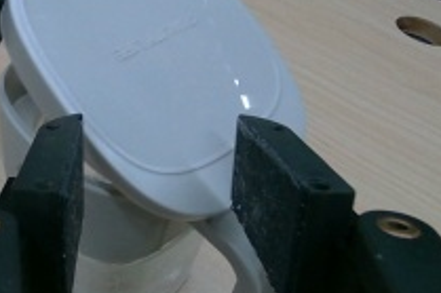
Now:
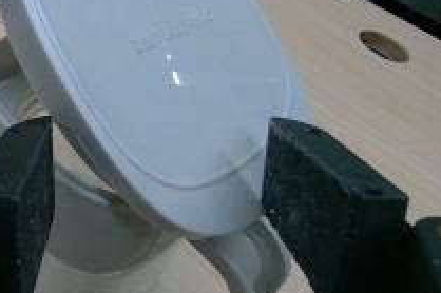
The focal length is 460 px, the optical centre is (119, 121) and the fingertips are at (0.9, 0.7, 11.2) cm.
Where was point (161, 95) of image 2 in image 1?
[144, 96]
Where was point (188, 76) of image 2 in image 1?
[170, 78]
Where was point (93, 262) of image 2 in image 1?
[110, 253]
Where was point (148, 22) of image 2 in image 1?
[131, 33]
